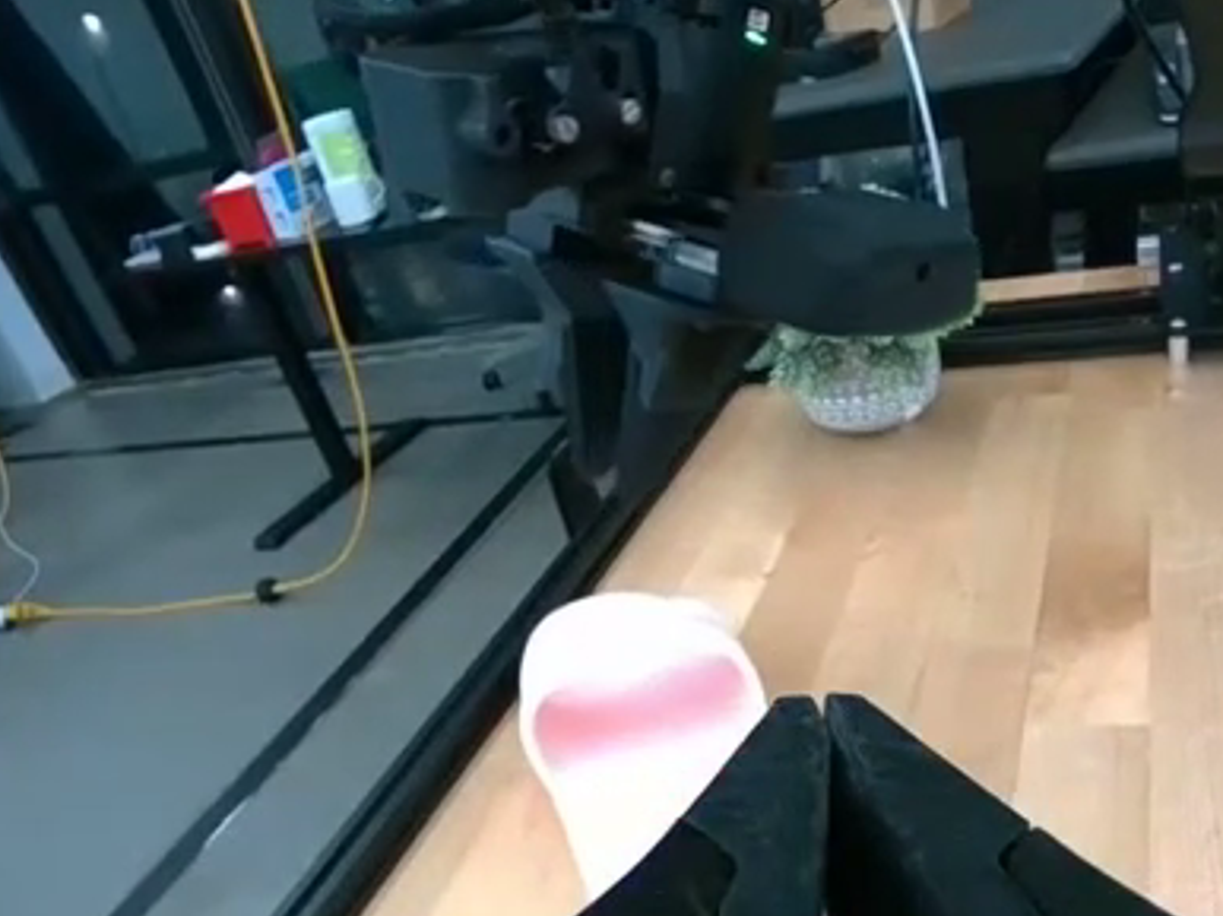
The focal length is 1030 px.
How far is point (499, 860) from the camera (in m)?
0.416
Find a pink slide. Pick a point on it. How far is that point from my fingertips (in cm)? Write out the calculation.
Where the fingertips would meet: pixel (823, 740), depth ≈ 11.0 cm
Pink slide: pixel (644, 705), depth ≈ 42.5 cm
Ahead = object depth - fingertip depth = 42.5 - 11.0 = 31.5 cm
Right of the fingertips ≈ -4.5 cm
Down from the fingertips ≈ 4.0 cm
Distance = √(ahead² + right² + down²) = √(31.5² + (-4.5)² + 4.0²) = 32.1 cm
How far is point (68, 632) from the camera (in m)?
2.762
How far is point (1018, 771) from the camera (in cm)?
39.4
